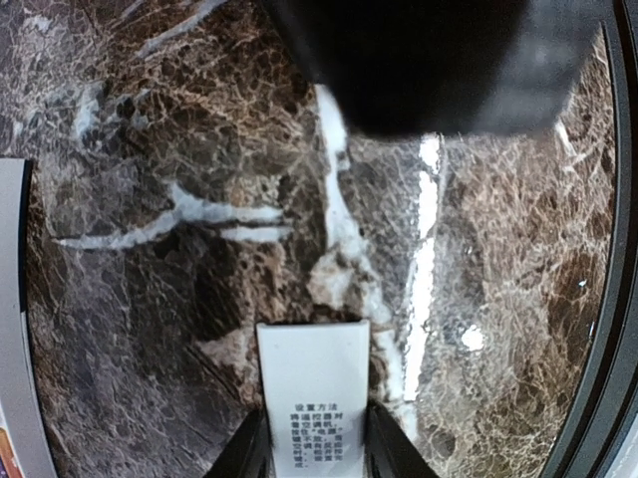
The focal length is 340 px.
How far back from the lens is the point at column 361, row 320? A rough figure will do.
~9 centimetres
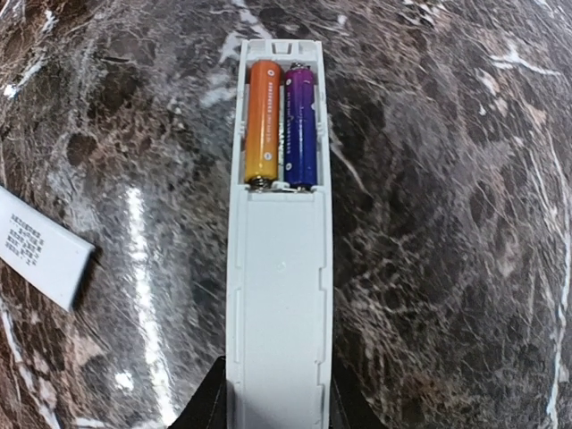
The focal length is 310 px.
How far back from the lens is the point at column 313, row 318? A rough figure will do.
~8 centimetres
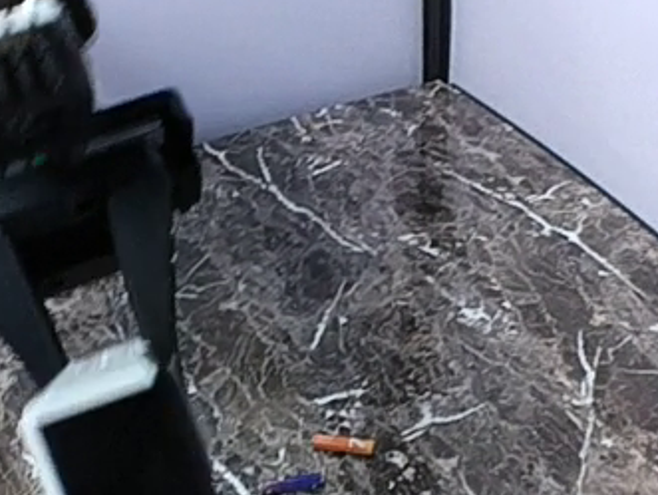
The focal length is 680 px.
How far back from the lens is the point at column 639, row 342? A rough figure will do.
~54 centimetres
